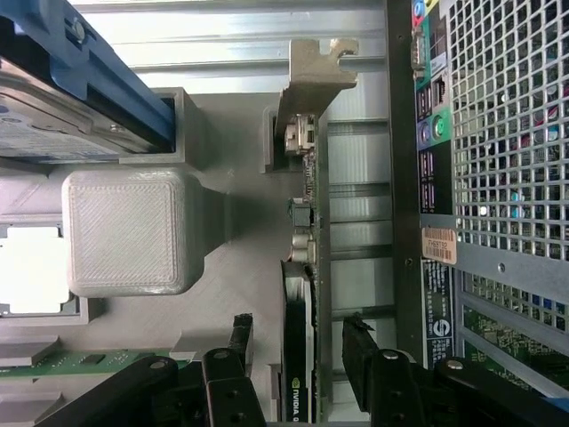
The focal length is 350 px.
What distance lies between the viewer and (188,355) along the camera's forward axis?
0.193m

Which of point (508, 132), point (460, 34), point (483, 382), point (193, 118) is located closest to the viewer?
point (483, 382)

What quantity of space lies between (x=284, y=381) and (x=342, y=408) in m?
0.108

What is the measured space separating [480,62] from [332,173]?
0.102 meters

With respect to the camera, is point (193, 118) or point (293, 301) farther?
point (193, 118)

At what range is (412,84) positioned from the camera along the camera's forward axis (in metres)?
0.203

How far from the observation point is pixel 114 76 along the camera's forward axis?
0.113 meters

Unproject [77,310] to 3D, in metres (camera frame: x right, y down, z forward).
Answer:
(-0.120, 0.054, 0.202)

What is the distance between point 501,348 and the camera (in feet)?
0.690

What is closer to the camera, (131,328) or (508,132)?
(508,132)

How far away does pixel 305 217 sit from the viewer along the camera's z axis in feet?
0.477

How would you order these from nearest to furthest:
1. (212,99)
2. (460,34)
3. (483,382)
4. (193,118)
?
(483,382)
(460,34)
(193,118)
(212,99)

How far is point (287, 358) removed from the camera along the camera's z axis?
14.3 centimetres

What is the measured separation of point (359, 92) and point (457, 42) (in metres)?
0.071

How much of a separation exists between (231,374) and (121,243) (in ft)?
0.146

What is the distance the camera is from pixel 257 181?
0.711ft

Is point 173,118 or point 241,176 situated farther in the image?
point 241,176

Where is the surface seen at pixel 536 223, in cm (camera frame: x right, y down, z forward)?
(8.6, 0.2, 11.7)

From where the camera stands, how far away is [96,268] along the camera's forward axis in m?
0.075

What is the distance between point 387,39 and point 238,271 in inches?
6.48

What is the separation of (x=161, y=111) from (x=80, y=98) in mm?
66

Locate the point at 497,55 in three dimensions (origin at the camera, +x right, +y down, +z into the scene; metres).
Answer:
(0.082, -0.062, 0.133)

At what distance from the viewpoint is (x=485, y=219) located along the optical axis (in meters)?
0.145
